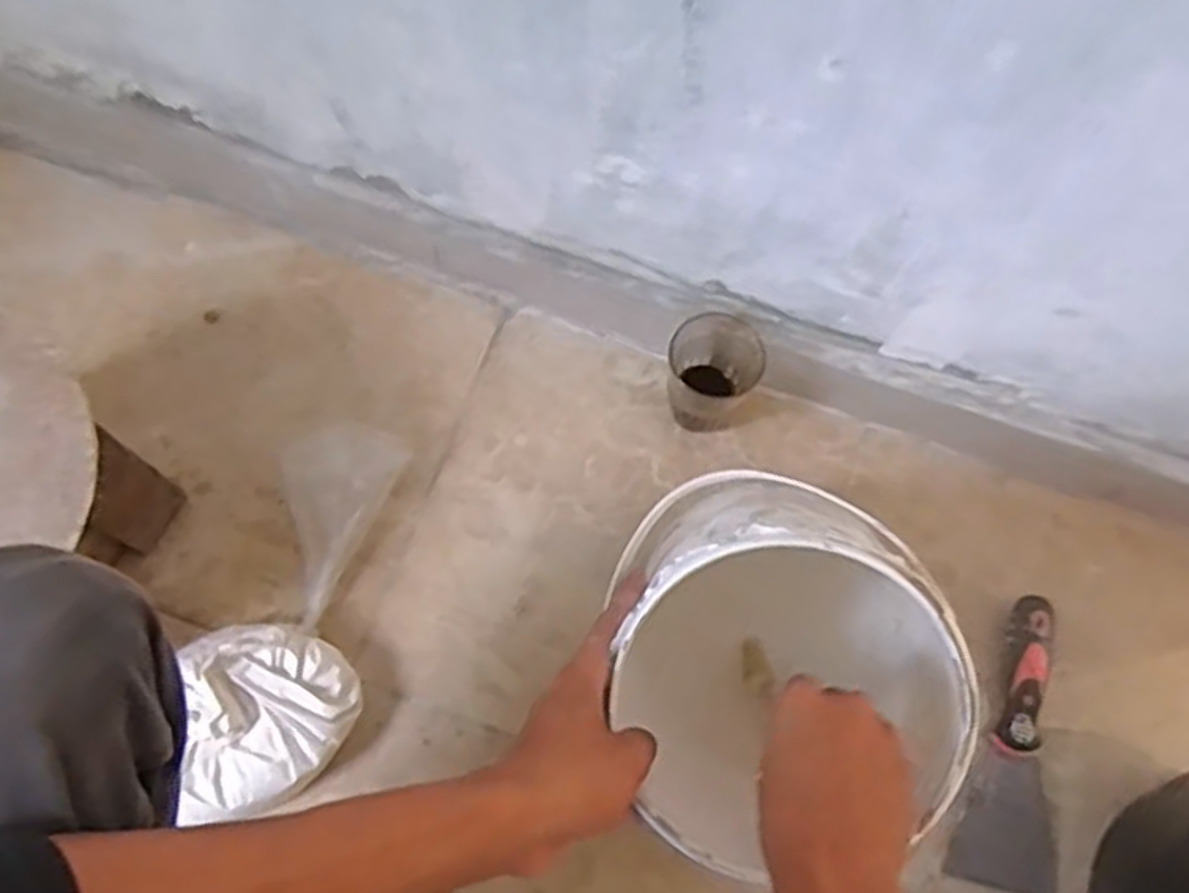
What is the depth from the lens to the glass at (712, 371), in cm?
72.3
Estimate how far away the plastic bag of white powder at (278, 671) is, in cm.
65.7
